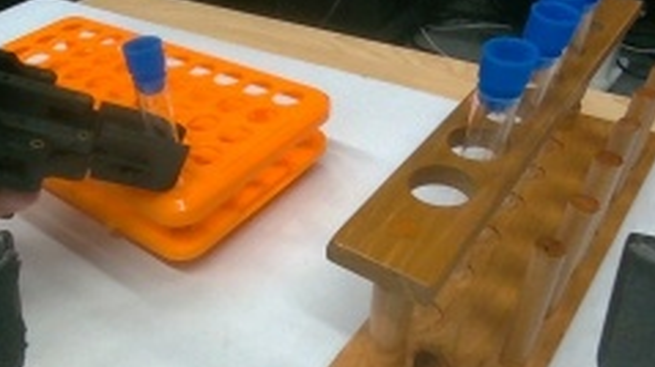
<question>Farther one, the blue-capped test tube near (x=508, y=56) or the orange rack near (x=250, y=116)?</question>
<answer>The orange rack.</answer>
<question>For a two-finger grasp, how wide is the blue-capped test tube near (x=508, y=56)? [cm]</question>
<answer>1.4 cm.</answer>
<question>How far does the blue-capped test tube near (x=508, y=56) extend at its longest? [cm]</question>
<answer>4.1 cm.</answer>
